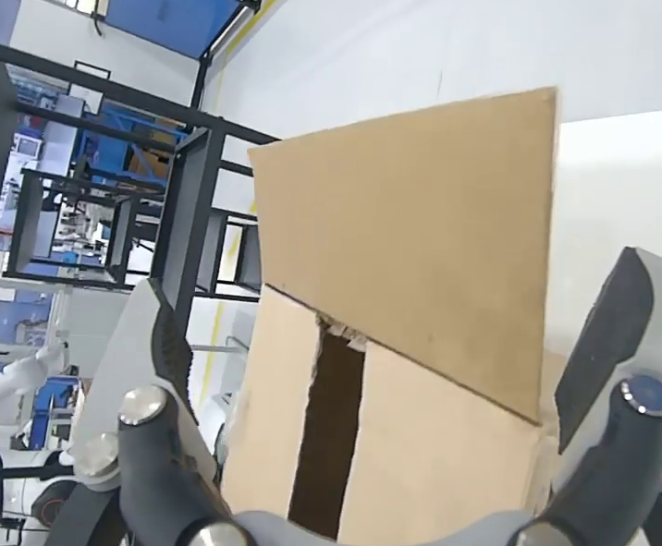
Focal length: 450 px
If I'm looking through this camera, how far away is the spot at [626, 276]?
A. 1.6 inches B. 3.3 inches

B. 3.3 inches

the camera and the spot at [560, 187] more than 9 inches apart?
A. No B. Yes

B. Yes

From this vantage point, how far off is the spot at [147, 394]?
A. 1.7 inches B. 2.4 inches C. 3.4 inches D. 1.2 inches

C. 3.4 inches

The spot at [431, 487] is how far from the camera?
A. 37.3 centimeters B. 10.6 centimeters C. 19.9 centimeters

C. 19.9 centimeters

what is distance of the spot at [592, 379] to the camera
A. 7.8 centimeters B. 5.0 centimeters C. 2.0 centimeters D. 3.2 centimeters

A. 7.8 centimeters

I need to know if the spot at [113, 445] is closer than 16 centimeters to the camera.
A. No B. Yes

B. Yes

